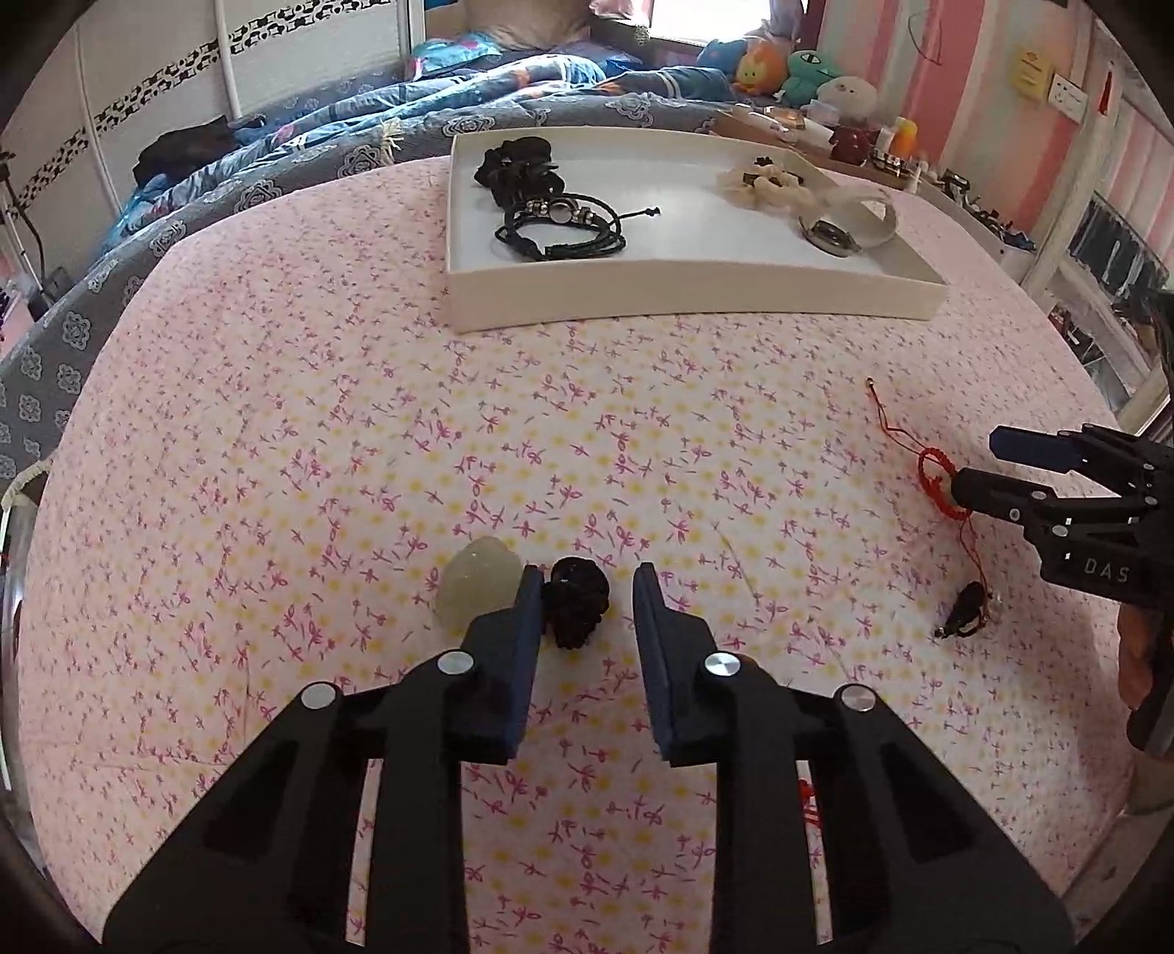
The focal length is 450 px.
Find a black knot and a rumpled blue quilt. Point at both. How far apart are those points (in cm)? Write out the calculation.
Black knot: pixel (580, 599), depth ≈ 12.5 cm
Rumpled blue quilt: pixel (365, 119), depth ≈ 86.3 cm
Offset across the image ≈ 117.6 cm
Depth offset = 86.3 - 12.5 = 73.8 cm
Straight-line distance = √(offset across the image² + depth offset²) = √(117.6² + 73.8²) = 138.8 cm
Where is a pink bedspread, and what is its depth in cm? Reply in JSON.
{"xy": [294, 441], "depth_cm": 16.1}
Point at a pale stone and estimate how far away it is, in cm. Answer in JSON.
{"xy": [479, 584], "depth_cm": 13.6}
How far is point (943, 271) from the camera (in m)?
0.311
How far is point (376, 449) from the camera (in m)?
0.162
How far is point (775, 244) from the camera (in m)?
0.270
